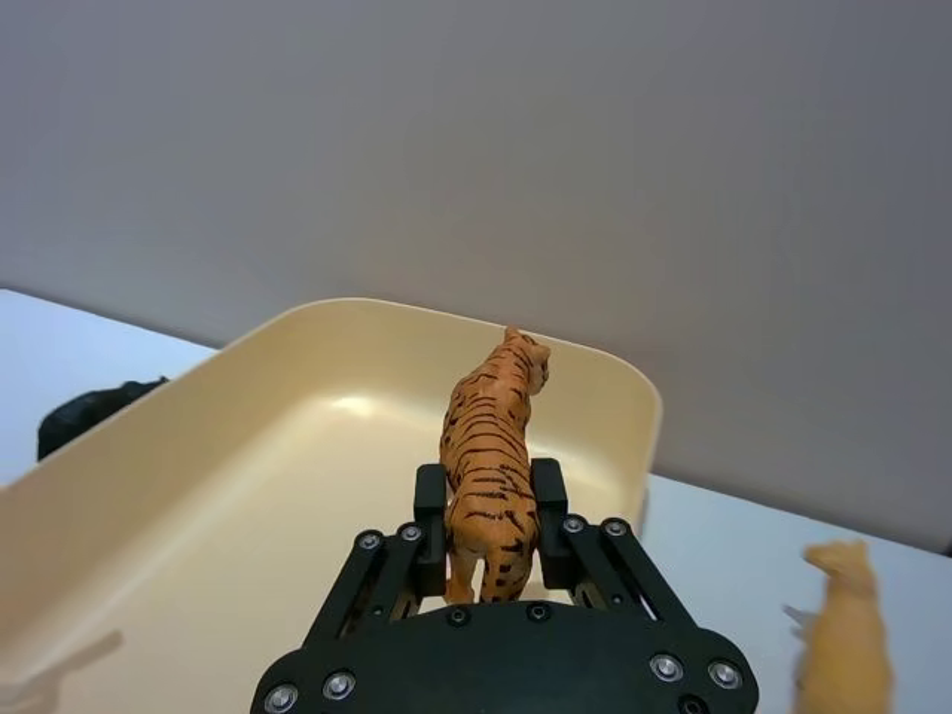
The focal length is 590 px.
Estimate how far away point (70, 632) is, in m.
0.27
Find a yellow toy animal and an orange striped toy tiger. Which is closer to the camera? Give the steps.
Yellow toy animal: pixel (845, 632), depth ≈ 23.2 cm
Orange striped toy tiger: pixel (494, 454), depth ≈ 17.0 cm
Compare the depths: 17.0 < 23.2
Closer: orange striped toy tiger
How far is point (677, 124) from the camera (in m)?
0.28
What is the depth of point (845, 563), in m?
0.25
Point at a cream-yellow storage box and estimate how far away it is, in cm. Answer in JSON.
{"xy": [179, 493], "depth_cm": 32.7}
